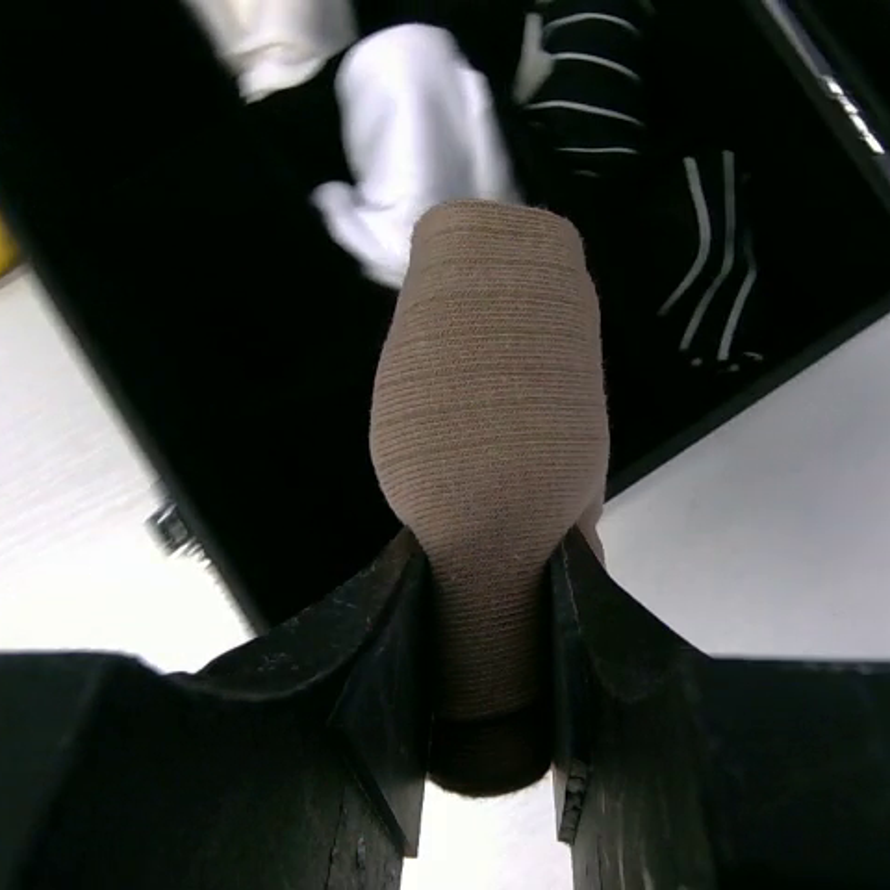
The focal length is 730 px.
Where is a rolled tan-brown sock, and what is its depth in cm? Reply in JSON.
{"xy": [488, 427], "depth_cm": 11.9}
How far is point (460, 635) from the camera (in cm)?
11.9
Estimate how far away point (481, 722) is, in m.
0.119
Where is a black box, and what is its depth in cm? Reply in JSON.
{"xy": [191, 353], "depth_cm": 26.0}
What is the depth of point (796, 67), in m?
0.235
